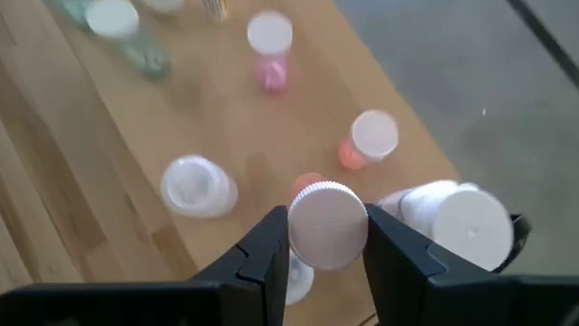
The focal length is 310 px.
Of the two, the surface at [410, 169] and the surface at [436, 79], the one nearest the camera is the surface at [410, 169].
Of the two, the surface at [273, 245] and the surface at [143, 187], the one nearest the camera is the surface at [273, 245].
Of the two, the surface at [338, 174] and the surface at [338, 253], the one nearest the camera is the surface at [338, 253].
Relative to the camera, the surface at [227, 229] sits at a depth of 9 inches.
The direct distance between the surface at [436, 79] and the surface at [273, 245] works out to 57 inches.
